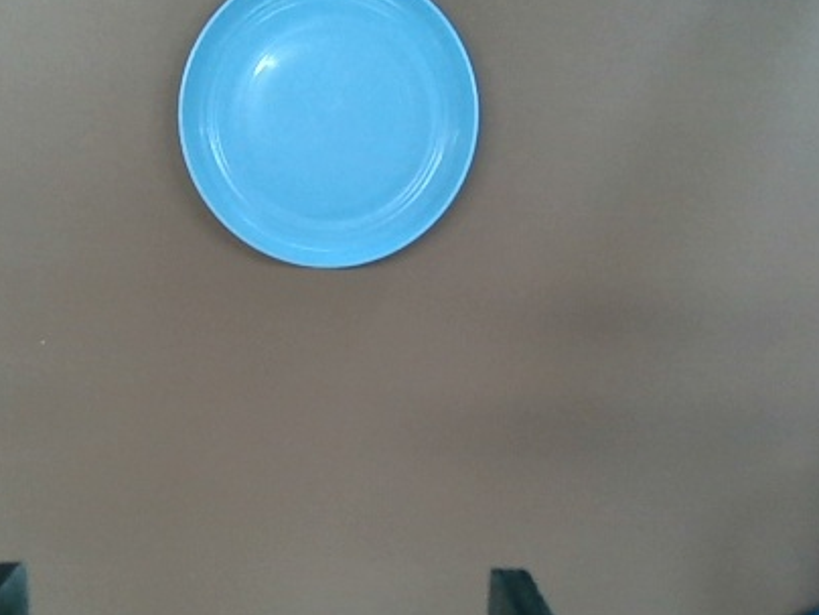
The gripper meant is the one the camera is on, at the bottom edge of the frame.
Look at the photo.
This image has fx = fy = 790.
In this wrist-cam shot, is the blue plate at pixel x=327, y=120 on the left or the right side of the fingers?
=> right
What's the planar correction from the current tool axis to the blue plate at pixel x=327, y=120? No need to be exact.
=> 0.02 m right and 0.14 m up
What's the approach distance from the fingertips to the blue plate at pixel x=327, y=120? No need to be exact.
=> 0.39 m
